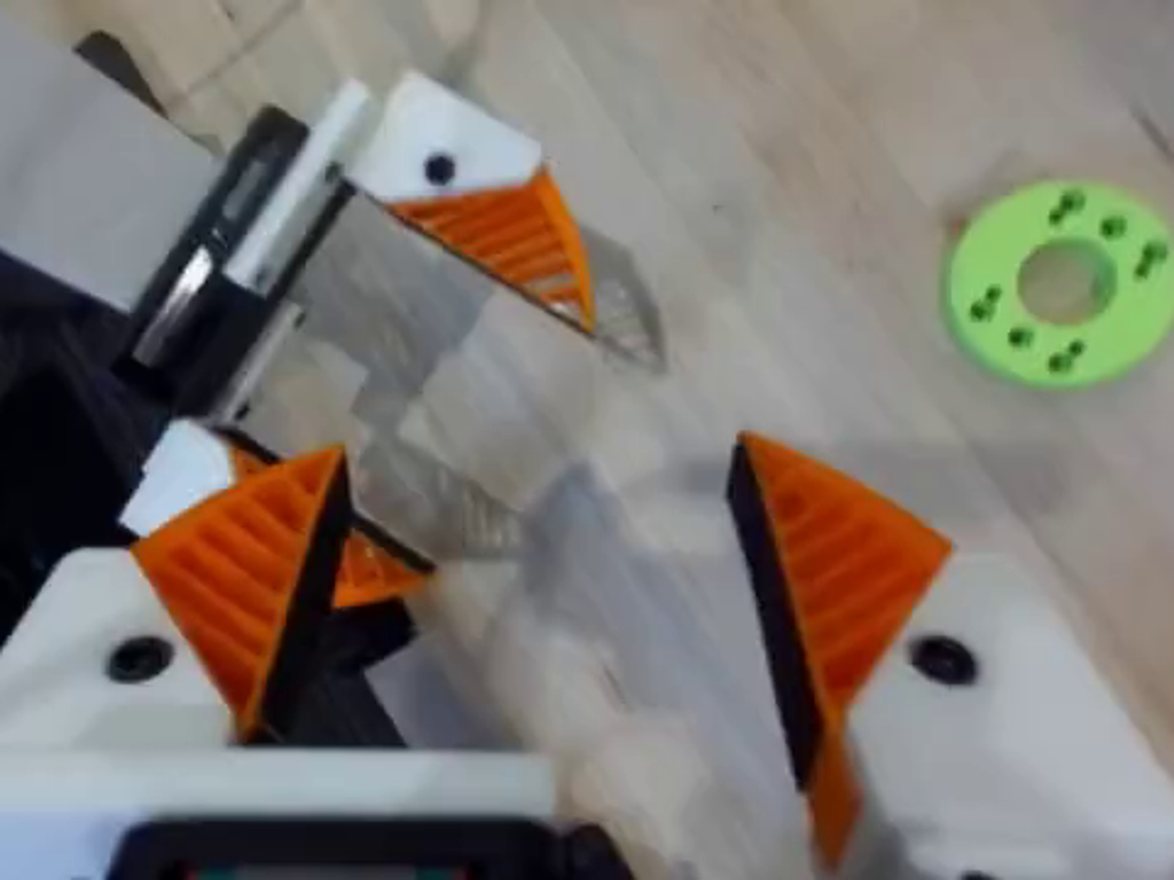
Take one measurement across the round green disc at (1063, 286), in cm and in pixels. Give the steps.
True size ≈ 8.5 cm
Edge pixels: (1063, 182), (1063, 385)
Apparent size = 385 − 182 = 203 px
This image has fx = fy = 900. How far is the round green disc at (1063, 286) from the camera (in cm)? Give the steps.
Depth = focal length × true size ÷ apparent size = 900 × 8.5 ÷ 203 = 37.7 cm
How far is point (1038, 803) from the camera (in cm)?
9.2
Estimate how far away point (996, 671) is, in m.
0.11
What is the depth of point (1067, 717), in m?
0.10
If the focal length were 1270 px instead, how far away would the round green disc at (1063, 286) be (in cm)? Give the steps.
Depth = focal length × true size ÷ apparent size = 1270 × 8.5 ÷ 203 = 53.2 cm
